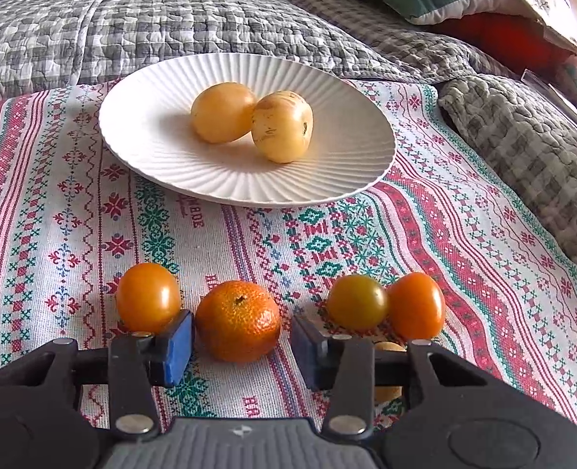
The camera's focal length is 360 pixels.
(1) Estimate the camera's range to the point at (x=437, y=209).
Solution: 10.1 in.
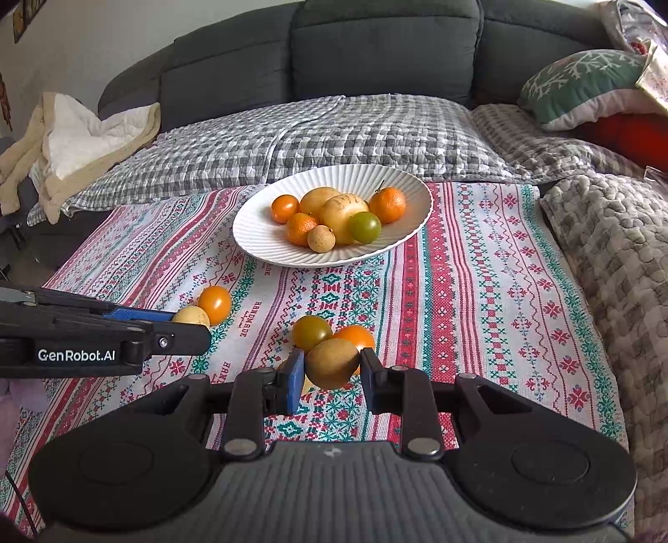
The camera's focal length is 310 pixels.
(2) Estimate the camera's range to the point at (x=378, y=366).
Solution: 4.4 in.
